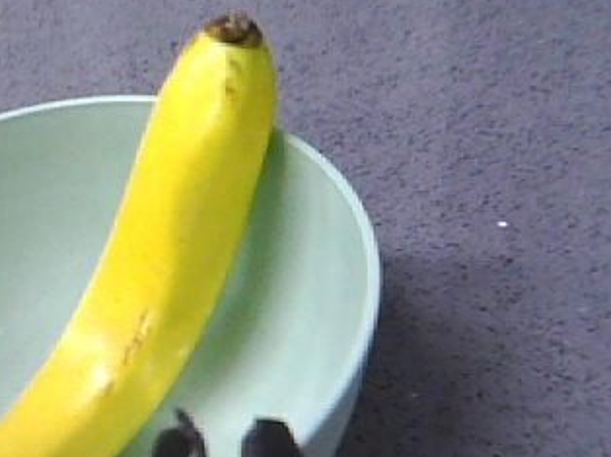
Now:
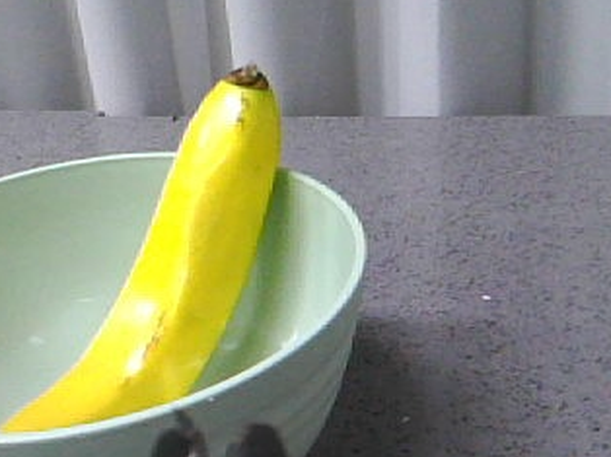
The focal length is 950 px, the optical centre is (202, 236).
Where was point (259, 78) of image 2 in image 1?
[250, 31]
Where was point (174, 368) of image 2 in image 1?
[158, 367]
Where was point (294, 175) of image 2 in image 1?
[289, 139]
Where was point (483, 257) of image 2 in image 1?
[497, 165]
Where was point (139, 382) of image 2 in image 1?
[121, 389]
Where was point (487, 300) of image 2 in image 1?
[503, 228]
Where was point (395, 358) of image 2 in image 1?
[401, 309]
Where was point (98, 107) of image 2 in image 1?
out of view
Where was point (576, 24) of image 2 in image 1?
out of view
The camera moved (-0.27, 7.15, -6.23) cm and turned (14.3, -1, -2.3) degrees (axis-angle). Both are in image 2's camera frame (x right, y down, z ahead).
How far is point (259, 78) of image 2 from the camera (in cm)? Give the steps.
In image 1: (250, 31)
Lens distortion: small
Without the rotation = (250, 31) rotated by (-14.3, 1, 2.3) degrees = (269, 273)
Shift in y = 273 - 78 = 195 px
Pixels from centre = 273 - 236 = 37 px
Depth = (focal length * move down - pixels from centre * move ahead) / shift = (950 * 7.15 - 37 * (-6.23)) / 195 = (6792.5 - (-230.51)) / 195 = 7023.01 / 195 = 36.0 cm
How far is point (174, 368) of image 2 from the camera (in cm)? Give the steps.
In image 1: (158, 367)
Lens distortion: small
Without the rotation = (158, 367) rotated by (-14.3, 1, 2.3) degrees = (162, 621)
Shift in y = 621 - 368 = 253 px
Pixels from centre = 621 - 236 = 385 px
Depth = (focal length * move down - pixels from centre * move ahead) / shift = (950 * 7.15 - 385 * (-6.23)) / 253 = (6792.5 - (-2398.55)) / 253 = 9191.05 / 253 = 36.3 cm
